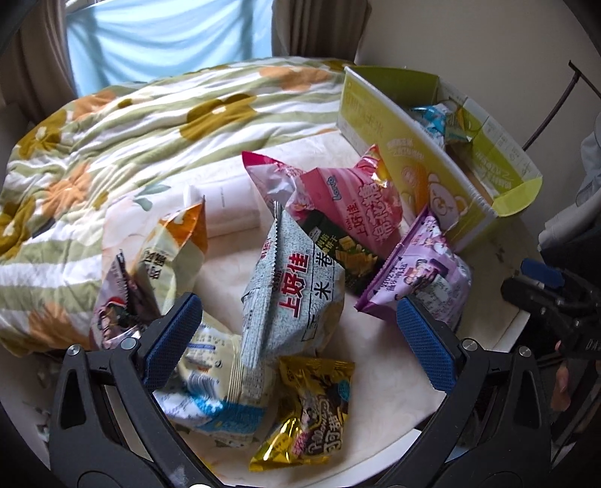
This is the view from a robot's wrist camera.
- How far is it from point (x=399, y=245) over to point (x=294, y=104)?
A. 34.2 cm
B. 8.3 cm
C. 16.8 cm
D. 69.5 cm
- D. 69.5 cm
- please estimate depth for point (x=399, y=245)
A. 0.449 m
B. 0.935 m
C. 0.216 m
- C. 0.216 m
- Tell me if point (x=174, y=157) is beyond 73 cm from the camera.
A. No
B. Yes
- A. No
